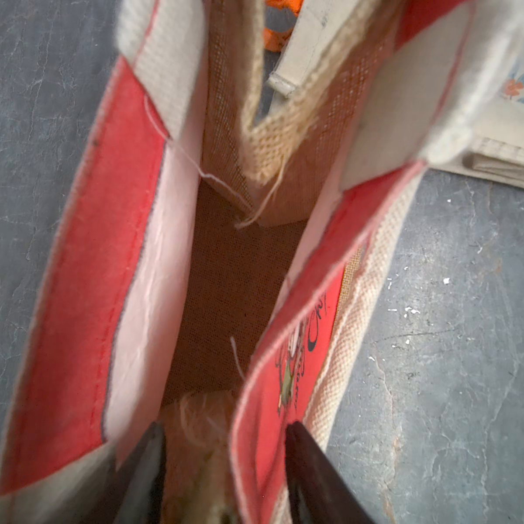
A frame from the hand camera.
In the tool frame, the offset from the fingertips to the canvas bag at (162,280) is 2 cm left, 4 cm up and 3 cm forward.
